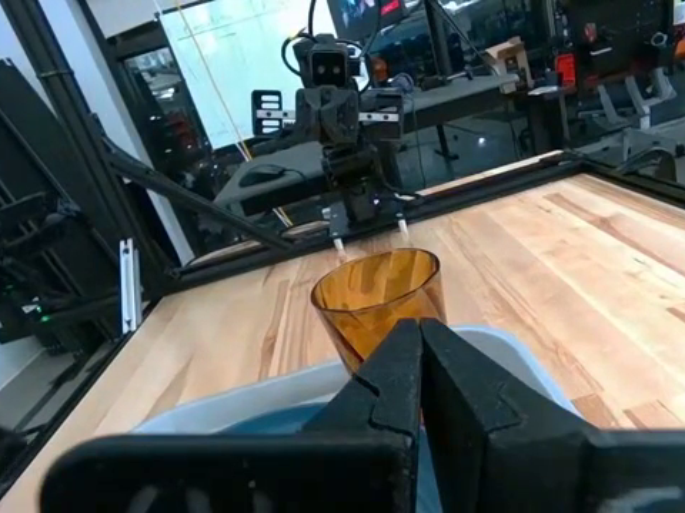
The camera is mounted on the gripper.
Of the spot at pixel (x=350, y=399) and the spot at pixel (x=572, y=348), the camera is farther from the spot at pixel (x=572, y=348).
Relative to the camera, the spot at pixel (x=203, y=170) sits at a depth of 3.6 meters.
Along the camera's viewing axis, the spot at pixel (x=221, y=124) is 3.3 meters out.
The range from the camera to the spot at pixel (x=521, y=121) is 2.5 meters.
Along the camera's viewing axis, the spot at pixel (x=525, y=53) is 2.5 meters out.
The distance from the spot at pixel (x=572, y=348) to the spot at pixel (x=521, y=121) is 2.4 meters.
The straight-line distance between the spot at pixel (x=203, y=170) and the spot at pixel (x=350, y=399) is 3.7 meters.
